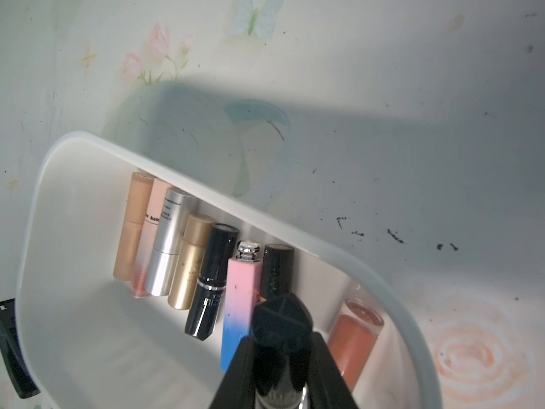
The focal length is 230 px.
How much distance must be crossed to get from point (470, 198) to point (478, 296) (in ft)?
0.156

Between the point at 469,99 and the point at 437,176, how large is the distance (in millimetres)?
40

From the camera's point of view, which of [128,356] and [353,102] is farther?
[128,356]

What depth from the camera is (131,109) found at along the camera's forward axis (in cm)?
22.5

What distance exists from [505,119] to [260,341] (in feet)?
0.498

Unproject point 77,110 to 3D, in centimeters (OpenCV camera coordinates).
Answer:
(-21.8, -9.7, 26.2)

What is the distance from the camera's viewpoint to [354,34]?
0.146 m

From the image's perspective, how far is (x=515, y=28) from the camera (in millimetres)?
116

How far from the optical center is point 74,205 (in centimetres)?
16.8

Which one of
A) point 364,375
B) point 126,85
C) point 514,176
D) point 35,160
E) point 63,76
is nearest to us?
point 514,176

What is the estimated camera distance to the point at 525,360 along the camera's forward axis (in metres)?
0.108

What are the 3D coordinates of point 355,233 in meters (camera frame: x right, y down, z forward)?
(0.052, 0.017, 0.141)

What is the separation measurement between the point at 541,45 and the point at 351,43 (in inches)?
3.55

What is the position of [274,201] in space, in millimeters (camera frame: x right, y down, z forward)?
(2, -1, 163)

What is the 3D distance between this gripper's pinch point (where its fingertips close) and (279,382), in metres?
0.022

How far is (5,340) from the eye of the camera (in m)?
0.247

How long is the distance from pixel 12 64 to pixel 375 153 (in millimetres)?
478

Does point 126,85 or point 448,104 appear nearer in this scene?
point 448,104

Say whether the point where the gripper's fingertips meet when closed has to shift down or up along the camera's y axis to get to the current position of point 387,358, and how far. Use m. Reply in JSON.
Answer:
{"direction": "down", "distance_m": 0.030}

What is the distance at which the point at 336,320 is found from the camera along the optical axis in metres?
0.131

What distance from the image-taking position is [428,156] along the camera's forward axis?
127mm

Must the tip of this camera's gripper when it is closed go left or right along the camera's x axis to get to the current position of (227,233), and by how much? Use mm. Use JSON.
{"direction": "left", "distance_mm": 32}

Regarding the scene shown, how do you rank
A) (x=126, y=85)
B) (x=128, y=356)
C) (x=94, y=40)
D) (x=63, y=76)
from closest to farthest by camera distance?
(x=128, y=356) → (x=126, y=85) → (x=94, y=40) → (x=63, y=76)

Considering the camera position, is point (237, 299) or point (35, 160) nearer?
point (237, 299)

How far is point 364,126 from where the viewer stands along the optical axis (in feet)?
0.463

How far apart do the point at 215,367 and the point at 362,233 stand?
0.151 m

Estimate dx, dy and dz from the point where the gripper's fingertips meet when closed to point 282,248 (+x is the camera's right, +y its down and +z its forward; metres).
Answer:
(0.004, -0.028, 0.047)
